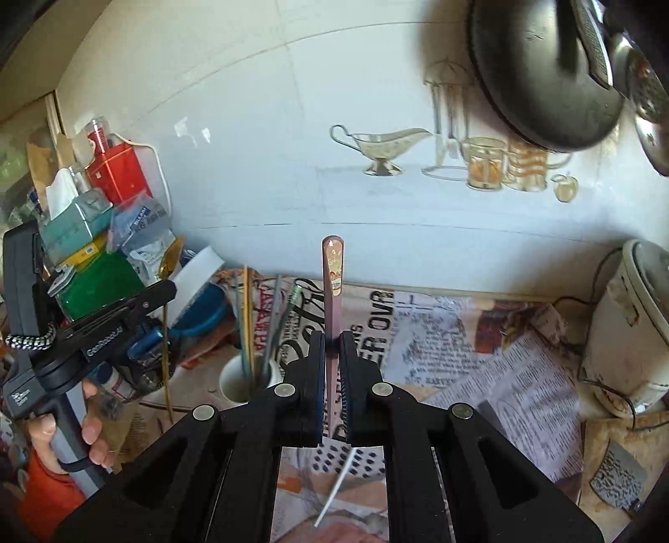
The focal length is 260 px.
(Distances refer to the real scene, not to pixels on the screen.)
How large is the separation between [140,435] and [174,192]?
50.7 centimetres

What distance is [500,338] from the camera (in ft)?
1.206

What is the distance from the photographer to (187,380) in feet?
1.380

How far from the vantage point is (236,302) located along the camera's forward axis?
1.483ft

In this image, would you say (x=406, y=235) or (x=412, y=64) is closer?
(x=412, y=64)

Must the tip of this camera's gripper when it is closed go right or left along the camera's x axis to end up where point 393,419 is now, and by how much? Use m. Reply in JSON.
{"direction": "right", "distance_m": 0.018}

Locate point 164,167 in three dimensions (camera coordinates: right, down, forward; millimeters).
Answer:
(-338, -226, 427)

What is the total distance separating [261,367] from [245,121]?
0.359 metres

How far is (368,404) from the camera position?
0.244ft

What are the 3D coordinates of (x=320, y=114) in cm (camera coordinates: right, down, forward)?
(-0.9, -21.5, 29.6)

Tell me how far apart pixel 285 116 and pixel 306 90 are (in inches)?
1.99

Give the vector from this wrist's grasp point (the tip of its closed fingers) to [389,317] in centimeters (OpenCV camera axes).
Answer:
(11.3, 4.0, 33.0)

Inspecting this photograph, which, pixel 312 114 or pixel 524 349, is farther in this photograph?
pixel 524 349

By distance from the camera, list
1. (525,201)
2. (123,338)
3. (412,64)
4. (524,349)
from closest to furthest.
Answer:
(123,338) < (412,64) < (525,201) < (524,349)

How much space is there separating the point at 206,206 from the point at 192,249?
0.152 meters

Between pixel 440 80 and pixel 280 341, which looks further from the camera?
pixel 280 341

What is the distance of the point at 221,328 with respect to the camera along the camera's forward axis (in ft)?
1.570

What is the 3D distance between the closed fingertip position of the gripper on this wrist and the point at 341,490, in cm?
27.2

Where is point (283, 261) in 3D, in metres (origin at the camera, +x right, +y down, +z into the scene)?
(-0.086, -0.028, 0.505)

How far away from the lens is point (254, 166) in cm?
38.0

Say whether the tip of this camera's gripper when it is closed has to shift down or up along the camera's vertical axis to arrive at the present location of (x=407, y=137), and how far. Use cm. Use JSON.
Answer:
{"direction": "up", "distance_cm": 21.3}

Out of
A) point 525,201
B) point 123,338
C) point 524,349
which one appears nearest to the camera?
point 123,338

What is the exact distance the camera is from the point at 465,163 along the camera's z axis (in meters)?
0.280

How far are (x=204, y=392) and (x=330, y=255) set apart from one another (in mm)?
427

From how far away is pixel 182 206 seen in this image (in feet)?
1.600

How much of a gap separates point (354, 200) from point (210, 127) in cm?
27.1

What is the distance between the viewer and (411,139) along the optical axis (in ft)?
0.933
